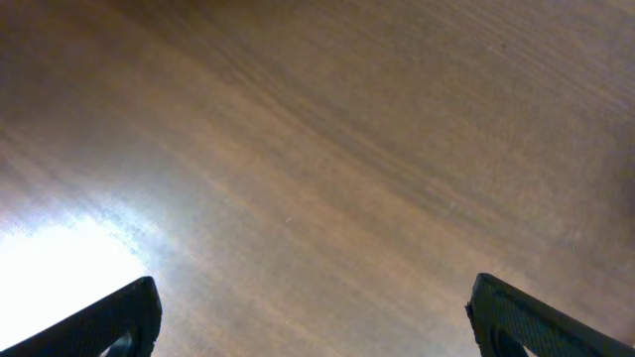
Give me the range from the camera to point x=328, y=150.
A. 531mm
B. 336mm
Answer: B.
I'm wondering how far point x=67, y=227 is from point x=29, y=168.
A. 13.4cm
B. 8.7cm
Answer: B.
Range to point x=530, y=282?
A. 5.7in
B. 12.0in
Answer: B.
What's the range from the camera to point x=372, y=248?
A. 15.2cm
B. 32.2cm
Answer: B.
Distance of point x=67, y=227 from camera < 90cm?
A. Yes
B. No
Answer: A.
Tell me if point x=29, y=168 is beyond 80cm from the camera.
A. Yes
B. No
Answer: B.
